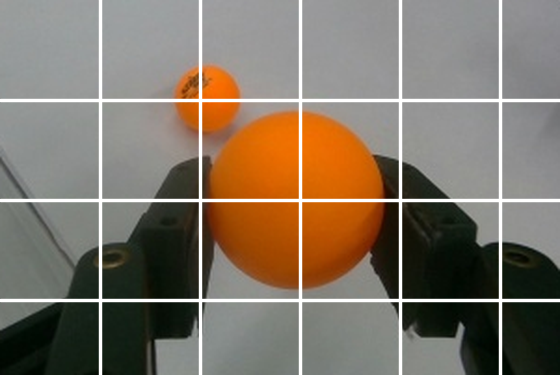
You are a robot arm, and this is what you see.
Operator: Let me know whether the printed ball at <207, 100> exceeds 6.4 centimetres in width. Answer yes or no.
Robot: No
